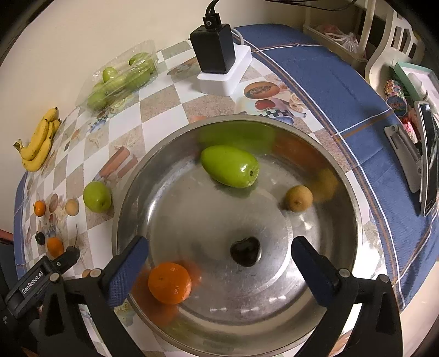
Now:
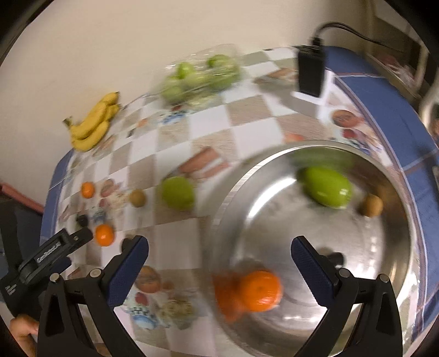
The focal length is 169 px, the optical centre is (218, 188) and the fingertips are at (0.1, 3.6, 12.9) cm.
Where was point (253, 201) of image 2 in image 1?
[152, 193]
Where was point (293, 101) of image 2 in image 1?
[200, 83]
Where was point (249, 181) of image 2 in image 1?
[142, 173]
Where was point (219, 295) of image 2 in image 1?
[134, 290]
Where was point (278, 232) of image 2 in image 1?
[182, 220]
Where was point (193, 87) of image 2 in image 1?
[112, 90]
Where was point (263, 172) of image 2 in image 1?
[156, 161]
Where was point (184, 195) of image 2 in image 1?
[96, 198]
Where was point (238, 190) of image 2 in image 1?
[131, 185]
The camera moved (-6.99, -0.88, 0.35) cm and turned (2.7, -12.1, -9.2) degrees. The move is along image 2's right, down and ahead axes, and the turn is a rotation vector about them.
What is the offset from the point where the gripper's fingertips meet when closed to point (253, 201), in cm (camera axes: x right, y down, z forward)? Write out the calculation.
Same point in image 1: (152, 193)
Lens distortion: small
Without the rotation = (152, 193) rotated by (-2.7, 12.1, 9.2) degrees = (190, 193)
Shift in x = 190 - 253 = -63 px
Pixels from centre = 190 - 218 = -28 px
Depth = (focal length × move right - pixels from centre × move ahead) / shift = (169 × (-6.99) - (-28) × 0.35) / (-63) = (-1181.31 - (-9.8)) / (-63) = -1171.51 / (-63) = 18.6 cm
Right of the camera = (x - centre x) × depth / focal length = (253 - 218) × 18.6 / 169 = 3.9 cm
Down from the camera = (y - centre y) × depth / focal length = (201 - 188) × 18.6 / 169 = 1.4 cm
Offset = (right, down, depth) - fingertips = (3.9, 1.4, 18.6) - (0.1, 3.6, 12.9) = (3.8, -2.2, 5.7) cm
Would closing now pinch that exact spot? no
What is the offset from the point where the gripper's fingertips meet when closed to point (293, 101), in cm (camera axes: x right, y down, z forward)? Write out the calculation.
Same point in image 1: (200, 83)
Lens distortion: too large to triangulate
Estimated depth ≈ 20.6 cm
Right of the camera ≈ 10.9 cm
Down from the camera ≈ -12.9 cm
Offset = (right, down, depth) - fingertips = (10.9, -12.9, 20.6) - (0.1, 3.6, 12.9) = (10.8, -16.5, 7.7) cm
Would closing now pinch that exact spot? no
